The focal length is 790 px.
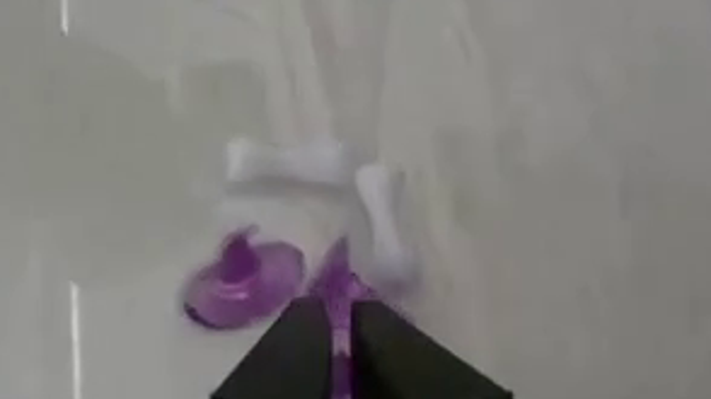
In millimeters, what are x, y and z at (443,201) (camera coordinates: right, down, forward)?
(17, 0, 159)

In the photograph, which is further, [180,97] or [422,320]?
[180,97]

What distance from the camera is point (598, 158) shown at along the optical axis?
6.57 inches

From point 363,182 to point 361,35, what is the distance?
0.039 m

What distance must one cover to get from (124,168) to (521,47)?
0.091m

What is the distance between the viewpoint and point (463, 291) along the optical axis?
0.150 metres

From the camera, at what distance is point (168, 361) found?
139 millimetres

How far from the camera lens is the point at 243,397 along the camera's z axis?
2.94 inches

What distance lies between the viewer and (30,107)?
0.537 feet

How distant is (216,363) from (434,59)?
8.3 cm

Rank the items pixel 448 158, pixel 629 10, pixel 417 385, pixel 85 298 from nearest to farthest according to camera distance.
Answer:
pixel 417 385
pixel 85 298
pixel 448 158
pixel 629 10

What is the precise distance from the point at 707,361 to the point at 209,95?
0.359ft

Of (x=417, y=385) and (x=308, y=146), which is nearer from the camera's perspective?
(x=417, y=385)

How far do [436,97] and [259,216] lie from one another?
4.7 cm

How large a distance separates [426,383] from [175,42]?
0.119m

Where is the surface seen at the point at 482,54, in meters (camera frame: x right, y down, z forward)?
(0.028, -0.032, 0.178)

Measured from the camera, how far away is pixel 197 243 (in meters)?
0.151

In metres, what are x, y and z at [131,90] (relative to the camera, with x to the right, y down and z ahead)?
(-0.049, -0.024, 0.168)

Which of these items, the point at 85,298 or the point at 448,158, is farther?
the point at 448,158

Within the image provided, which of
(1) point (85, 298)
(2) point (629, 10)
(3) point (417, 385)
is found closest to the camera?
(3) point (417, 385)

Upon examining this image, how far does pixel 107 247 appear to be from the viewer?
5.87 inches

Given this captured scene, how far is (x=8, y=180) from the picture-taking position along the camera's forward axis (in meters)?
0.155

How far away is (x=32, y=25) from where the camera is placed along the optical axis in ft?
0.573
